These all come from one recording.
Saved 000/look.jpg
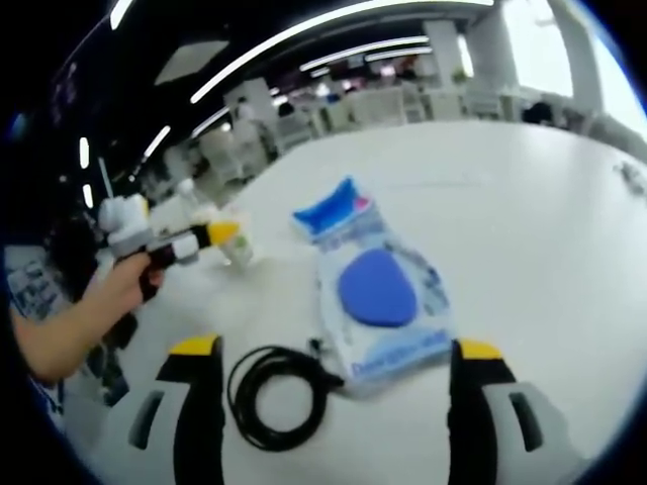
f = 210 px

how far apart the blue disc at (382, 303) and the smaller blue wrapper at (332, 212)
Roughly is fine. Approx. 20 cm.
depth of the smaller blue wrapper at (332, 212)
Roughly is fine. Approx. 36 cm.
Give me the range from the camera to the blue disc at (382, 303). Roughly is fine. Approx. 21 cm.
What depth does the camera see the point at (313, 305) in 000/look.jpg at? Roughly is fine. Approx. 25 cm.
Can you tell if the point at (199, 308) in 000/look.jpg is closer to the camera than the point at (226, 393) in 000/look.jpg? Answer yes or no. No.
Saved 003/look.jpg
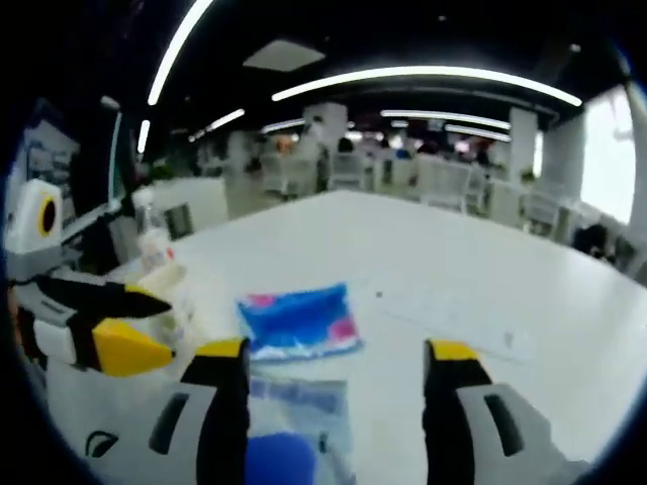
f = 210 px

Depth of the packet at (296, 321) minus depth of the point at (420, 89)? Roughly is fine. Approx. -338 cm.
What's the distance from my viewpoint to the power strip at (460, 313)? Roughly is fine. Approx. 25 cm.
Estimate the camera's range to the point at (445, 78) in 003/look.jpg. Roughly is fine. Approx. 297 cm.
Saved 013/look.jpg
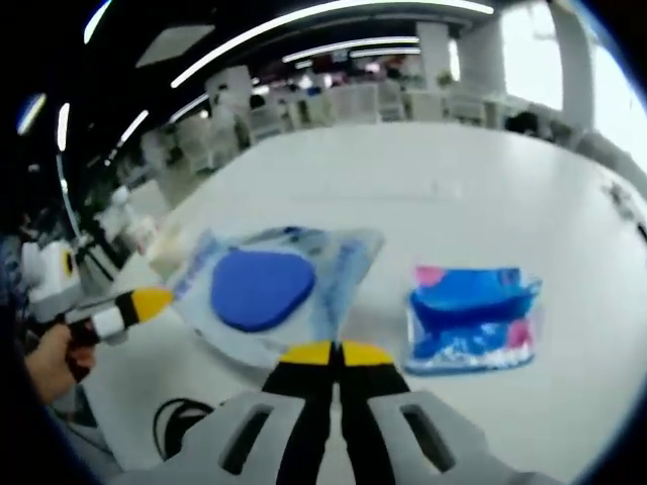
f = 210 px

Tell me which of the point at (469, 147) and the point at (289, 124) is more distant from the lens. The point at (289, 124).
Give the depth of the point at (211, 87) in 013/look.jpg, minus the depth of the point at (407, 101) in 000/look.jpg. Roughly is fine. 82 cm.
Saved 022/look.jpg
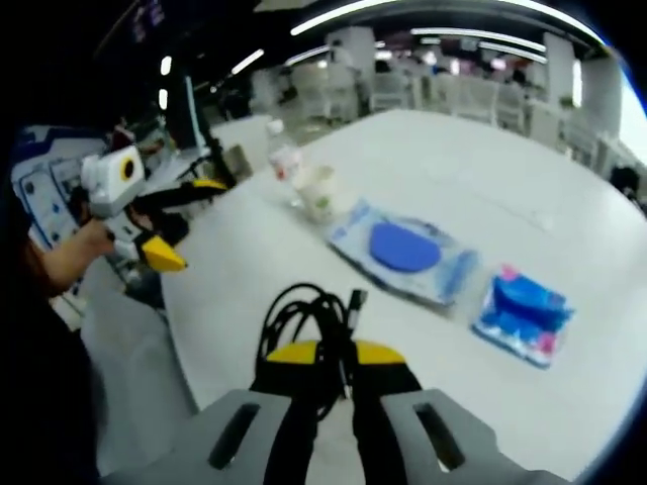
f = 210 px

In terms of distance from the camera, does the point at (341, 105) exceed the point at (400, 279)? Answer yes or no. Yes.
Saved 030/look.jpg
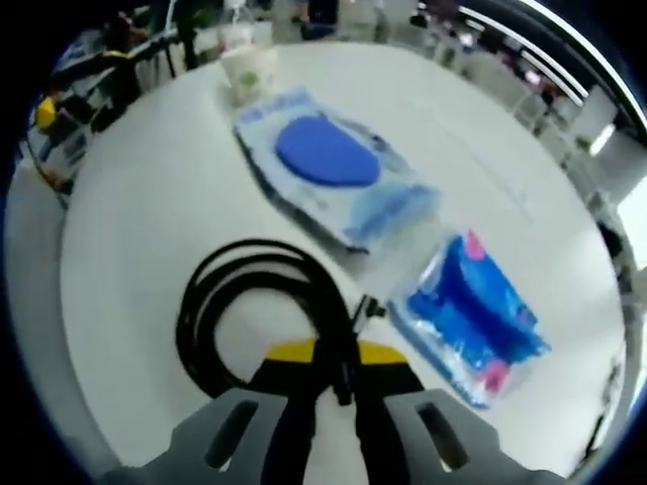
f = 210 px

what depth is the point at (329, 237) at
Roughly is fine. Approx. 15 cm.
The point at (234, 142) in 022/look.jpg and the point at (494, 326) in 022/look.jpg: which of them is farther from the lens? The point at (234, 142) in 022/look.jpg.
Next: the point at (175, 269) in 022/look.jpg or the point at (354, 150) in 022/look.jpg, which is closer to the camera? The point at (175, 269) in 022/look.jpg.
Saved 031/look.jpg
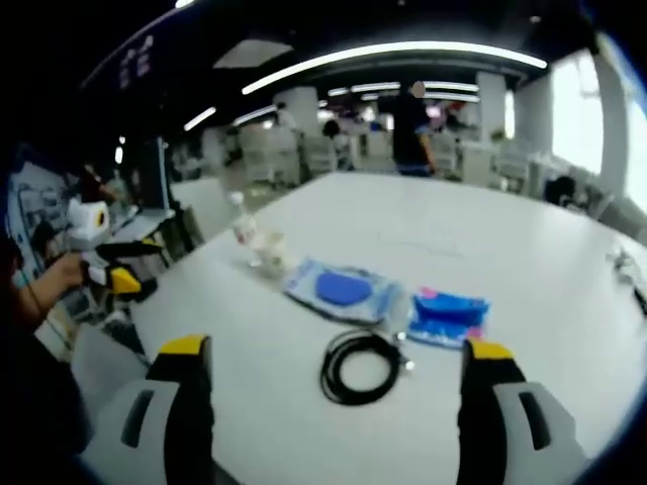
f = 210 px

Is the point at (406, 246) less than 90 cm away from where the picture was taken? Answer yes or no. Yes.
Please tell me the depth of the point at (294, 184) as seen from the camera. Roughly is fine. Approx. 343 cm.
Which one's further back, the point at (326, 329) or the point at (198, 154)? The point at (198, 154).
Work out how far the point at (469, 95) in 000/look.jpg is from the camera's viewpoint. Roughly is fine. Approx. 184 cm.
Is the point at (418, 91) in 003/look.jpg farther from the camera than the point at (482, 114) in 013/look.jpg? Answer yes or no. Yes.
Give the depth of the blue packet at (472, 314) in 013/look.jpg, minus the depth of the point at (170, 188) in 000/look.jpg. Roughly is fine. -369 cm.
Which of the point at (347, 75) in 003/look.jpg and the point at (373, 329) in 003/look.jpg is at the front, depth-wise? The point at (373, 329) in 003/look.jpg.
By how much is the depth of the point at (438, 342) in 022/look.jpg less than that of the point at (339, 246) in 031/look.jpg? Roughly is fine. 33 cm.
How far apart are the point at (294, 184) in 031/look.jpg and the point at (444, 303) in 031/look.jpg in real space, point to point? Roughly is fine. Approx. 341 cm.
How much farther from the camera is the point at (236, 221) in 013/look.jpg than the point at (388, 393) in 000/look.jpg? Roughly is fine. 22 cm.
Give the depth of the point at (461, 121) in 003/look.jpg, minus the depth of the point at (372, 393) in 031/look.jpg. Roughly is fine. 353 cm.
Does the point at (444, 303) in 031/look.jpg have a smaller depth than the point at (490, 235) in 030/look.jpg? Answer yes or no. No.
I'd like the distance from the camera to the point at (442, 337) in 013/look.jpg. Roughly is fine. Approx. 15 cm.
